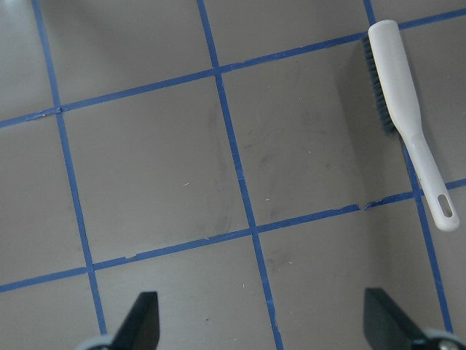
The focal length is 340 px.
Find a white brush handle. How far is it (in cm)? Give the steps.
Pixel: (440, 205)
Edges: (414, 134), (450, 231)
Apparent span = sqrt((450 - 414)^2 + (231 - 134)^2) = 103 px
Actual span ≈ 12.3 cm
Distance from the camera = focal length * actual span / apparent span = 340 * 12.3 / 103 = 40.6 cm
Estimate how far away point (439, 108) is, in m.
0.480
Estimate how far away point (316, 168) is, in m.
0.485
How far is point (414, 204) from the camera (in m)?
0.479
